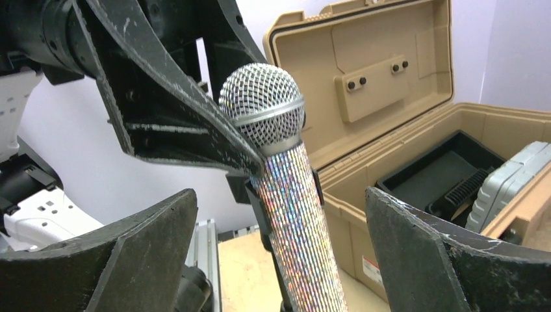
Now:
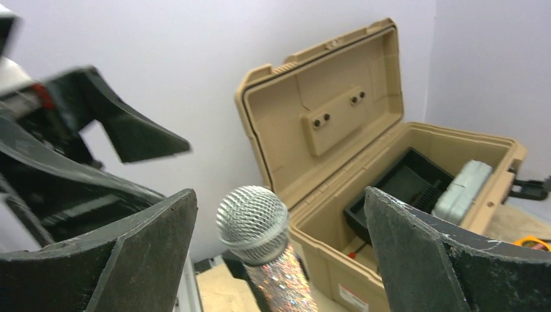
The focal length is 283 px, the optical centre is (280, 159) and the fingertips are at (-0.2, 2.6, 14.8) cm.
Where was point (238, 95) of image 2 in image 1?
[267, 37]
